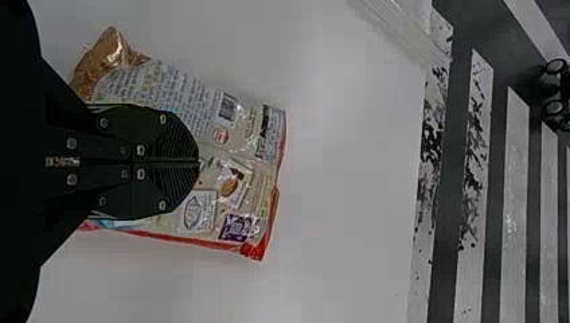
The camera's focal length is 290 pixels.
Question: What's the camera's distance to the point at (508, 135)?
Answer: The depth is 271 centimeters.

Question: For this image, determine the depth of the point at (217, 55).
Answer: I'd estimate 33 centimeters.

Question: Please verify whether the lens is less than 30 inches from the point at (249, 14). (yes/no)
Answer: Yes

